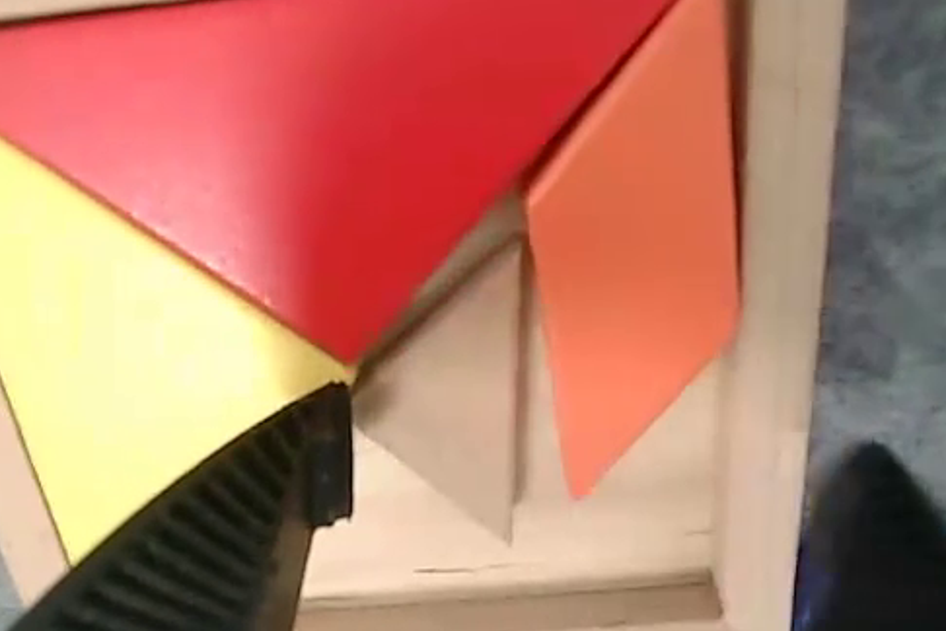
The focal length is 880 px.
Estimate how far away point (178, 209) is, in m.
0.113
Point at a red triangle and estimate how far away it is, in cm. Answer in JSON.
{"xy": [310, 141], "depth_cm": 10.8}
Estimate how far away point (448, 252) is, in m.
0.113
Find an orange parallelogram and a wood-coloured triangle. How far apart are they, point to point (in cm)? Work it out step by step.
Orange parallelogram: pixel (639, 240), depth: about 11.4 cm
Wood-coloured triangle: pixel (464, 396), depth: about 13.0 cm
Offset across the image: about 3.1 cm
Depth offset = 13.0 - 11.4 = 1.6 cm
Distance = sqrt(offset across the image^2 + depth offset^2) = sqrt(3.1^2 + 1.6^2) = 3.5 cm
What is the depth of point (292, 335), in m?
0.123
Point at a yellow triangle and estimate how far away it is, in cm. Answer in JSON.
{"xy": [96, 337], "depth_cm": 12.7}
